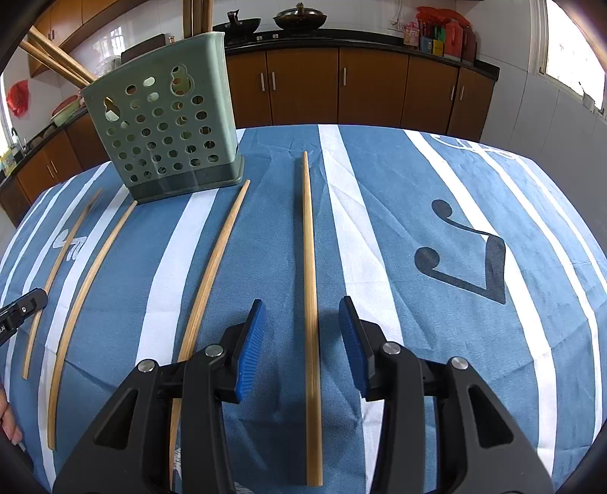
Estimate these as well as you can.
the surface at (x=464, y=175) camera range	22.9 cm
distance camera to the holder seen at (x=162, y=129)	15.5 cm
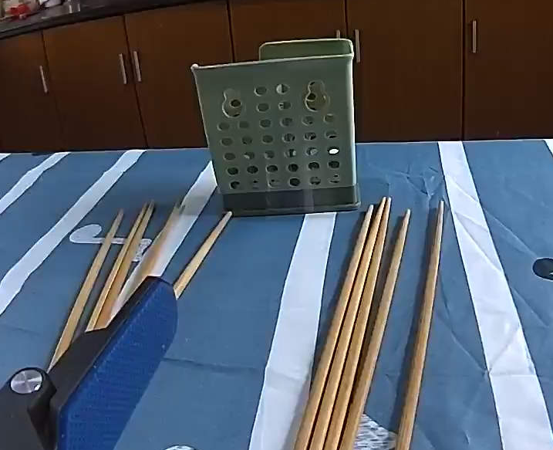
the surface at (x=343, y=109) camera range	37.9 cm
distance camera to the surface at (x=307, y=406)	25.6 cm
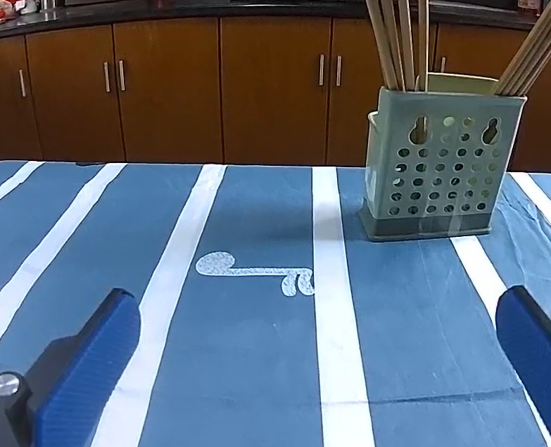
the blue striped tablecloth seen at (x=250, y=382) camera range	26.1 cm
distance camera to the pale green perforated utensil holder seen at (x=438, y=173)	35.8 cm
